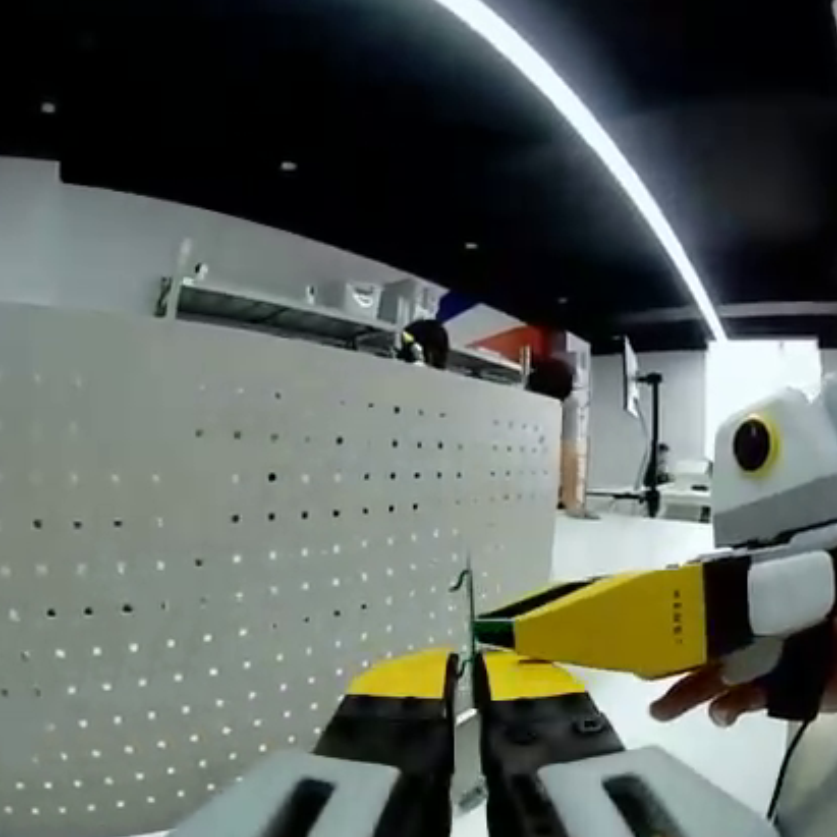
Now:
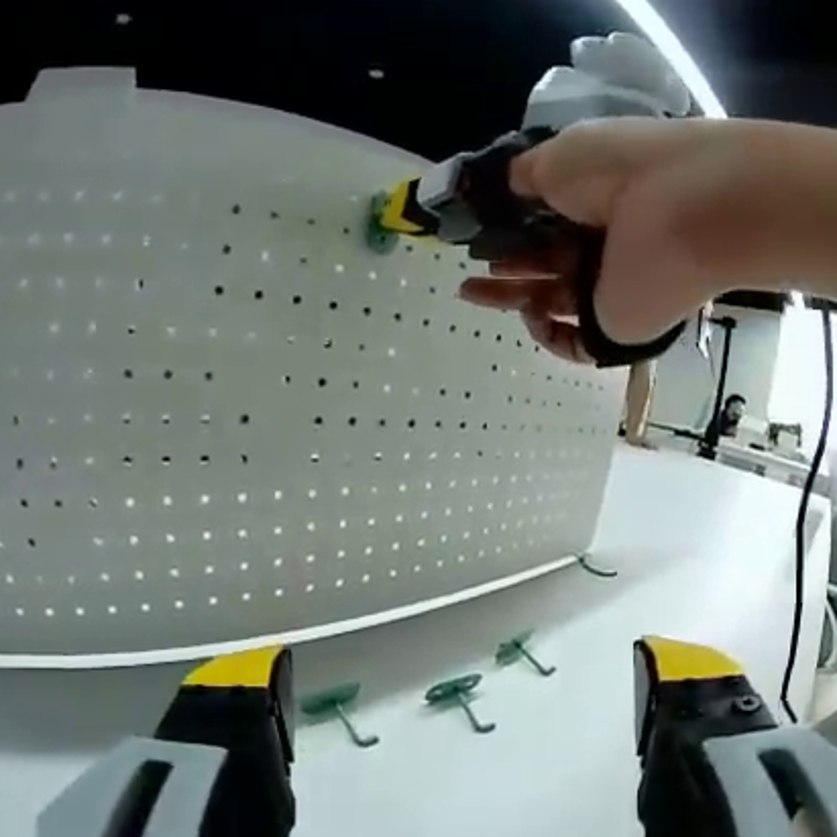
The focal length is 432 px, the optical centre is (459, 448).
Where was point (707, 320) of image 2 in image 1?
[633, 381]
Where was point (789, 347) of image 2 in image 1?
[716, 383]
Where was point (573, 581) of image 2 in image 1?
hidden
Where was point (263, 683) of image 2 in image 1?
on the gripper
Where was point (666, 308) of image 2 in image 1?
moved
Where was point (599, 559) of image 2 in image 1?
hidden
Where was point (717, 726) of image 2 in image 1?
on the gripper
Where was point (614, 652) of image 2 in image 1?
hidden
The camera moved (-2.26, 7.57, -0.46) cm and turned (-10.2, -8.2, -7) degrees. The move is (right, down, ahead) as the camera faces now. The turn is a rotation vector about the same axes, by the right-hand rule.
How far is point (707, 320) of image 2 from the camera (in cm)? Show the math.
Match in image 1: (633, 381)
Lens distortion: too large to triangulate
Depth by eye ≈ 180.0 cm
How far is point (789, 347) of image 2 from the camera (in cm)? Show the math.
Match in image 1: (716, 383)
Lens distortion: too large to triangulate
Depth by eye ≈ 407.2 cm
